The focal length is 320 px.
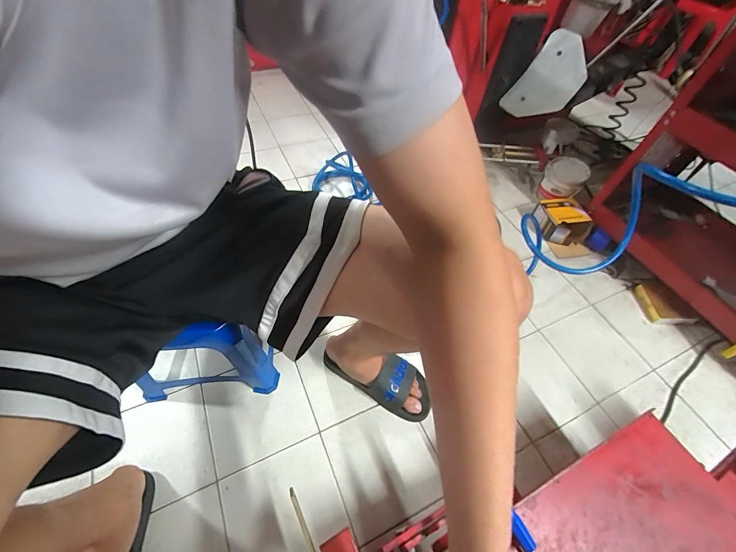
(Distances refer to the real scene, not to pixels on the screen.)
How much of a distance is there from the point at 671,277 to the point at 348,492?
961 mm

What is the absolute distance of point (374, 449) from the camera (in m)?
0.641

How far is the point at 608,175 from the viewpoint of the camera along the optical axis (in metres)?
0.993

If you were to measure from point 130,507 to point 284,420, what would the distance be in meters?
0.265

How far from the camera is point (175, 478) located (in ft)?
1.934

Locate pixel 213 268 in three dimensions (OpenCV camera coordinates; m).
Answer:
(-0.188, -0.009, 0.388)

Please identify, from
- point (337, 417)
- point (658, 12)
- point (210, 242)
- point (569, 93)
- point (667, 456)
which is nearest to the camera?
point (210, 242)

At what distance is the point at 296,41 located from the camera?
0.171 metres

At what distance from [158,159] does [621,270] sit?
1.195 metres

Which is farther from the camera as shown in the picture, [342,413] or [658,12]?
[658,12]

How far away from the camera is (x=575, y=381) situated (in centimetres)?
73.9

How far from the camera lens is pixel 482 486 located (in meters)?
0.214

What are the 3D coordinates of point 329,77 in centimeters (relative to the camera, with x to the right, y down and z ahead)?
(-2.2, -11.2, 17.9)

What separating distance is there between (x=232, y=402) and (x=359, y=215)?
0.546m

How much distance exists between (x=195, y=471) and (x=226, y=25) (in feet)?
2.324

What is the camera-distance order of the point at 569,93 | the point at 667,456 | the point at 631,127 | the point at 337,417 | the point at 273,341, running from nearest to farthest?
1. the point at 273,341
2. the point at 667,456
3. the point at 337,417
4. the point at 569,93
5. the point at 631,127

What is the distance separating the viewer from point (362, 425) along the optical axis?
0.665 metres

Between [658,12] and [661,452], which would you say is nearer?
[661,452]

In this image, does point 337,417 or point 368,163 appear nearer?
point 368,163

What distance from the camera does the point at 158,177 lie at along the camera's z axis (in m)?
0.203

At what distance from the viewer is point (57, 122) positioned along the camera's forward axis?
17.4 cm

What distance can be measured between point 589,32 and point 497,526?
1.188 m

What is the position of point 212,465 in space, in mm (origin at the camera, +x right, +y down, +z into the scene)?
(-296, 360, 607)
